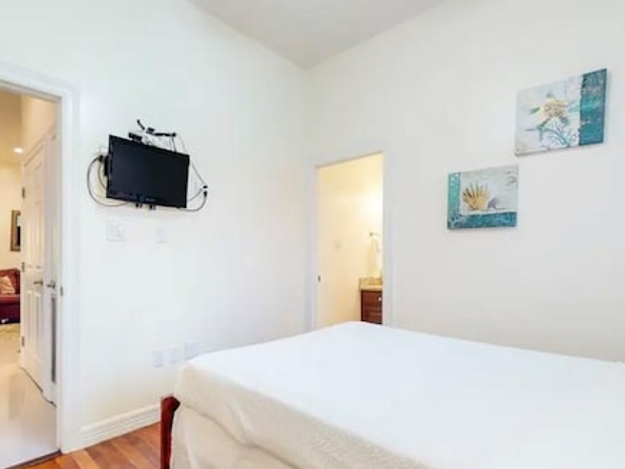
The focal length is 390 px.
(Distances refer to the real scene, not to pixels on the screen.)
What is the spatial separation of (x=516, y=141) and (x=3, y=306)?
6.71m

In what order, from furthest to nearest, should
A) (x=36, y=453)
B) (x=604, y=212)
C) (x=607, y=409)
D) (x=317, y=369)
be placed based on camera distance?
(x=604, y=212) → (x=36, y=453) → (x=317, y=369) → (x=607, y=409)

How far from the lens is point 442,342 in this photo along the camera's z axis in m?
2.07

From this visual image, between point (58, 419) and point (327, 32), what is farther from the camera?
point (327, 32)

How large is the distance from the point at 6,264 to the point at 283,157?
20.2 feet

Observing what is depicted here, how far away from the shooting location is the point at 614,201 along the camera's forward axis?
2.43 meters

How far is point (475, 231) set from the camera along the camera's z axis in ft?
9.38

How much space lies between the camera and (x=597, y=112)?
2.48 metres

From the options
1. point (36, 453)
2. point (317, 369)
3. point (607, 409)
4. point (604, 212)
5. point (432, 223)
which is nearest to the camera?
point (607, 409)

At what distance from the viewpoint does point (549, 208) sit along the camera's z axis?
2.60 metres

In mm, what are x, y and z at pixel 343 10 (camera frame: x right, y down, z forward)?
(195, -1633, 3016)

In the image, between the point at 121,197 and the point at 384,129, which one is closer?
the point at 121,197

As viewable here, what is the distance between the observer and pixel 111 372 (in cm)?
220

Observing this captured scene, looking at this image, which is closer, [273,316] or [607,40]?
[607,40]

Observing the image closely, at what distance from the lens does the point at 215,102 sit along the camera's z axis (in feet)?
9.83

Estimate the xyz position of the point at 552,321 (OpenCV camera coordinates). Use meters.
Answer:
(1.41, 0.53, 2.55)

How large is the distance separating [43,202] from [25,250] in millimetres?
764

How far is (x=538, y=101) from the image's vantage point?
8.70ft

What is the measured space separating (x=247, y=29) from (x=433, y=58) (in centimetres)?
145

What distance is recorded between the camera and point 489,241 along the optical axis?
110 inches

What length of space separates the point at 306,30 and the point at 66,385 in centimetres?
308

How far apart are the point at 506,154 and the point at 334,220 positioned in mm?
2044

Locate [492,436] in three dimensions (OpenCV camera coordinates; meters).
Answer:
(0.45, 0.53, 1.06)
